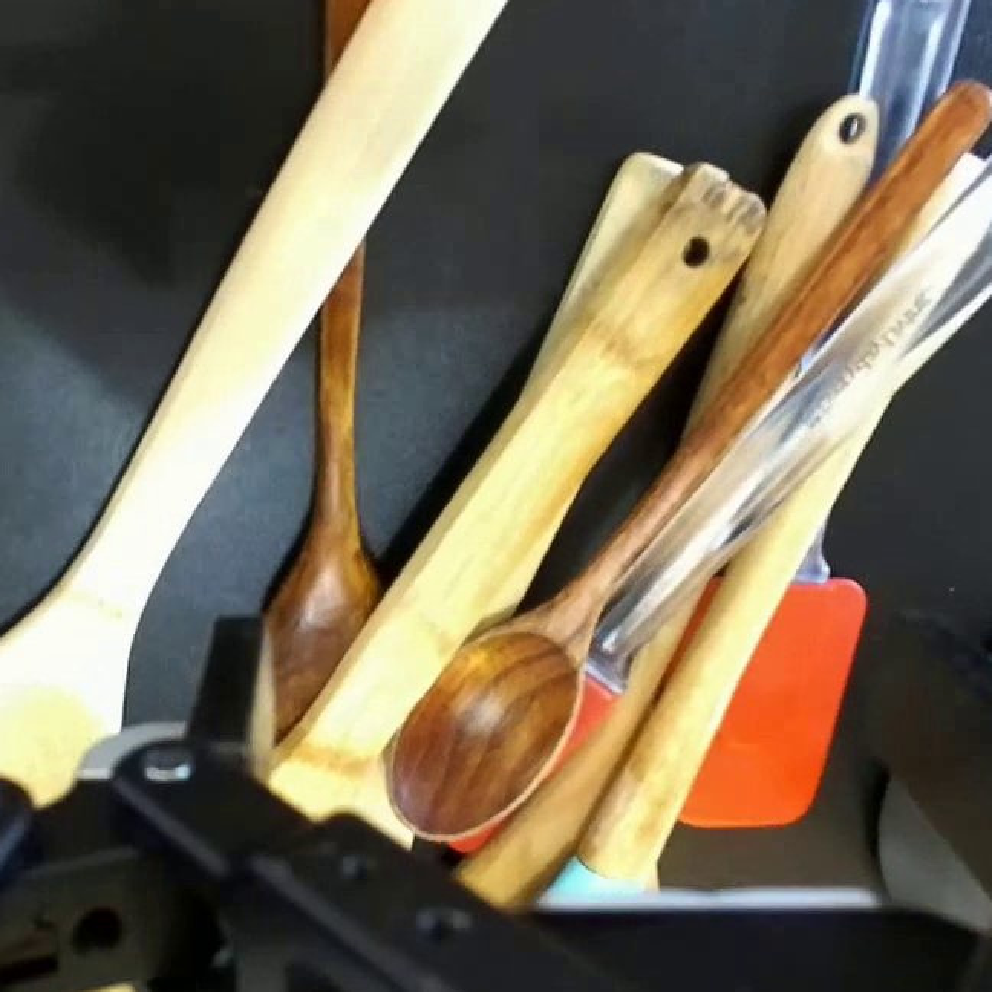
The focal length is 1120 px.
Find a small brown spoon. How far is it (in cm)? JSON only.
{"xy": [479, 741], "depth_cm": 30.5}
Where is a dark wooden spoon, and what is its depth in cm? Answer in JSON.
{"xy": [329, 591], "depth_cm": 29.5}
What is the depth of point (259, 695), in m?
0.14
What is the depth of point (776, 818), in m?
0.36
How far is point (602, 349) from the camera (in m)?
0.27
